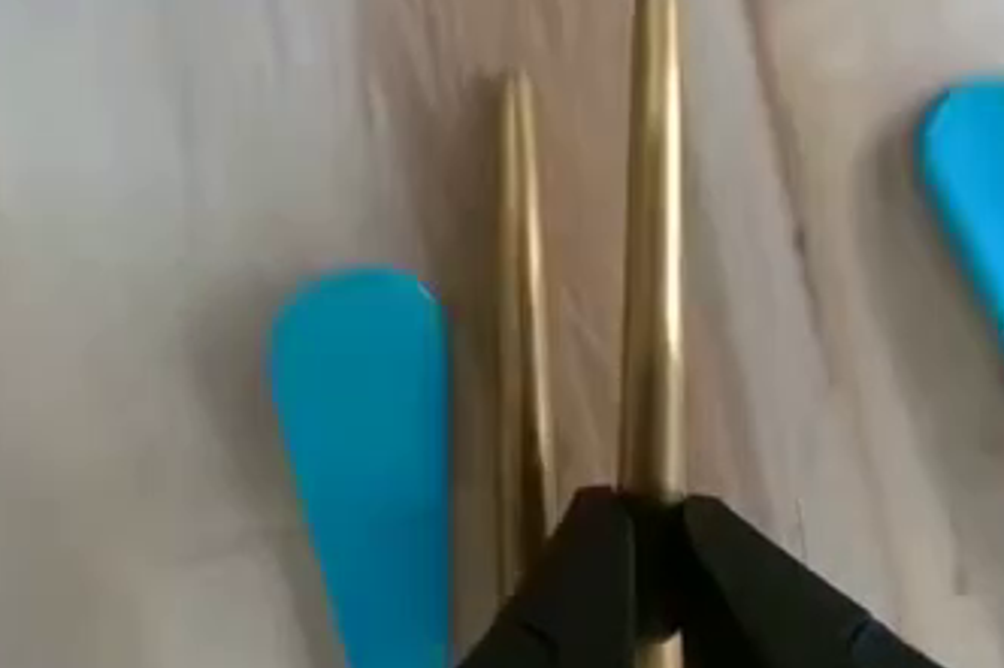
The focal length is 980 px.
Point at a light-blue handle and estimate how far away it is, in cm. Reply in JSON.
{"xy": [358, 349], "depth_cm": 11.4}
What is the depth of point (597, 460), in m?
0.12
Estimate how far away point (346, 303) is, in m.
0.11
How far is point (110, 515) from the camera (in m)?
0.12
